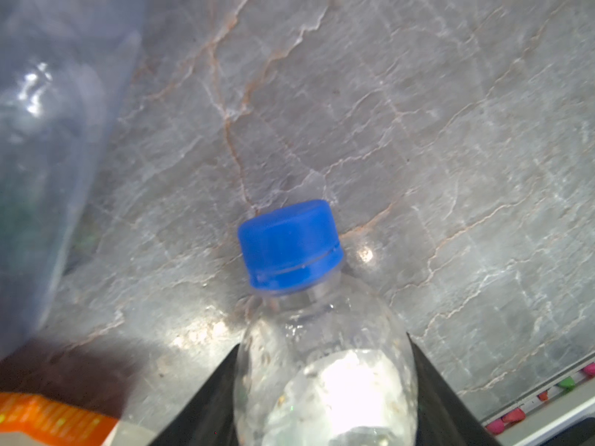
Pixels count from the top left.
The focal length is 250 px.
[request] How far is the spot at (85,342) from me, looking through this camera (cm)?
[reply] 11.6 centimetres
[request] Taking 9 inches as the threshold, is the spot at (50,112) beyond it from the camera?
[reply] no
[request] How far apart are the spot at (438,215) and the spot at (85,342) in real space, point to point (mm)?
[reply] 163 millimetres
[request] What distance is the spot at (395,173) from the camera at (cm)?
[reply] 10.9 centimetres
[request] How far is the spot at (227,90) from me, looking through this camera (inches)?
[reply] 3.8 inches
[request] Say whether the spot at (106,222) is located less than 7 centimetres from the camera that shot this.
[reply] no
